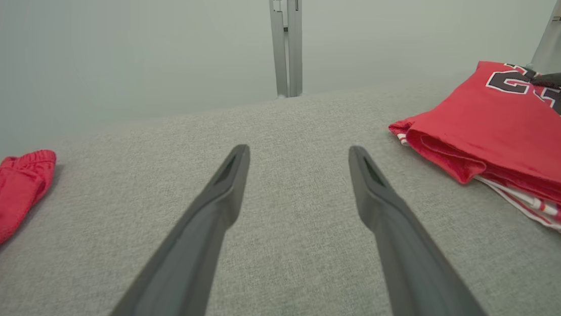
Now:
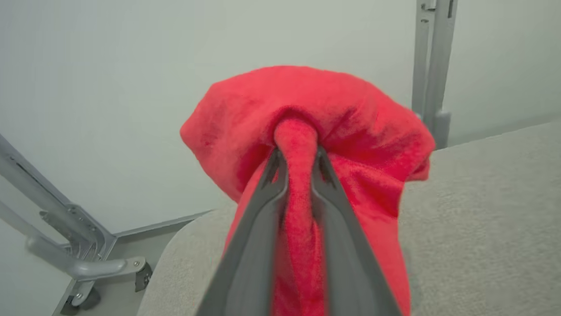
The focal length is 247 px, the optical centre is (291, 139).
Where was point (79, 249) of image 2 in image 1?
out of view
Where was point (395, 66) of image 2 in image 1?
[258, 47]
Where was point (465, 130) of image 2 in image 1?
hidden
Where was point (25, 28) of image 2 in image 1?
out of view
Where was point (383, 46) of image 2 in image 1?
[246, 28]
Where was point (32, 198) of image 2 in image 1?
out of view
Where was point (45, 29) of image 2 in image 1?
out of view
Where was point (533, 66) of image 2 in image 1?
[367, 60]
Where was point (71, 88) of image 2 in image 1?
out of view
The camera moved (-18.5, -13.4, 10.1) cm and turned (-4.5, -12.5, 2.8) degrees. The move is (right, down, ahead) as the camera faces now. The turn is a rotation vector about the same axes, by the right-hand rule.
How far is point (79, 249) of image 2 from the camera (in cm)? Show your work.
Same point in image 1: out of view, so can't triangulate
Depth by eye: about 68.7 cm
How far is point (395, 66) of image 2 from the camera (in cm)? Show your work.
Same point in image 1: (258, 47)
Lens distortion: small
Corrected for the turn = (258, 47) rotated by (4.5, 12.5, -2.8) degrees = (307, 25)
Shift in x = 307 - 395 = -88 px
Pixels from centre = 307 - 291 = 16 px
Depth = (focal length * move right - pixels from centre * move ahead) / shift = (247 * (-18.5) - 16 * 10.1) / (-88) = (-4569.5 - 161.6) / (-88) = -4731.1 / (-88) = 53.8 cm
